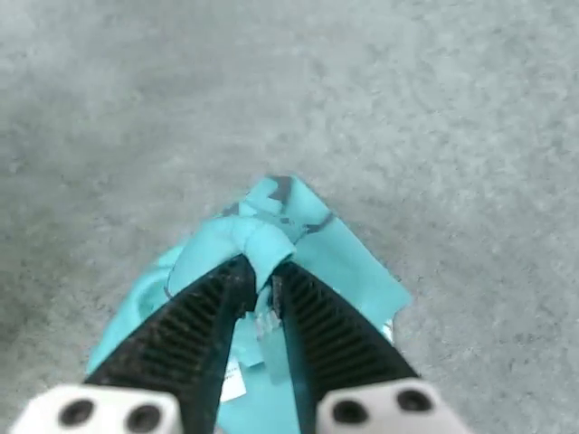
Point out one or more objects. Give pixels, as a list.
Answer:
- soft teal cloth shirt (348, 266)

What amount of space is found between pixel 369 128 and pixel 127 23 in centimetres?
14.8

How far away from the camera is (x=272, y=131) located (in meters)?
0.24

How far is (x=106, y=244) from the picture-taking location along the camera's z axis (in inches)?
9.23

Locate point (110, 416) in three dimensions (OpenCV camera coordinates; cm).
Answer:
(-3.0, 3.5, 7.0)

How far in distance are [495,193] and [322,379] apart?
219 mm

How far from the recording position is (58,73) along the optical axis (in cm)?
22.4

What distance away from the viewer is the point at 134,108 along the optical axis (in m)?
0.23

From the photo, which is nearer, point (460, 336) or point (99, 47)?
point (99, 47)

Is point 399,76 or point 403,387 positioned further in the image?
point 399,76

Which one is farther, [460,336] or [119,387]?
[460,336]

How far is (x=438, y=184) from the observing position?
0.835ft

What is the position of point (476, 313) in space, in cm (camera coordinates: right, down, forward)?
(12.4, 6.5, 26.6)

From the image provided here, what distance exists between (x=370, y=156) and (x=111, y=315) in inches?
7.01

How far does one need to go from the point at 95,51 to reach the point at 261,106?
0.308 feet

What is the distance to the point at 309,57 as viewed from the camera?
0.24m

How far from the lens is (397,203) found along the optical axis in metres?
0.25

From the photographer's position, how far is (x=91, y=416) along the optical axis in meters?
0.07
